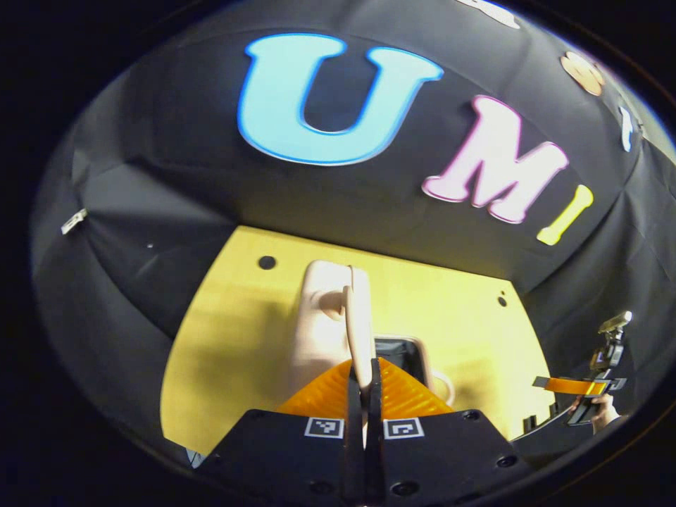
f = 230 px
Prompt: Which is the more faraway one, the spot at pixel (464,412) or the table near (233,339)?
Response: the table near (233,339)

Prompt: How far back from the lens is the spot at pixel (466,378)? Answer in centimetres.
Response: about 45 centimetres

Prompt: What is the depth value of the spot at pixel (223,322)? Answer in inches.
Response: about 19 inches

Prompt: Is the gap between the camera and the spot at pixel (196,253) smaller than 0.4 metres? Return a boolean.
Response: false

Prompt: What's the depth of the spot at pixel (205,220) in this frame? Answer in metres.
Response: about 0.65 metres

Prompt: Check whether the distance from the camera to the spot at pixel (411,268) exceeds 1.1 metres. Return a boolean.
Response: false

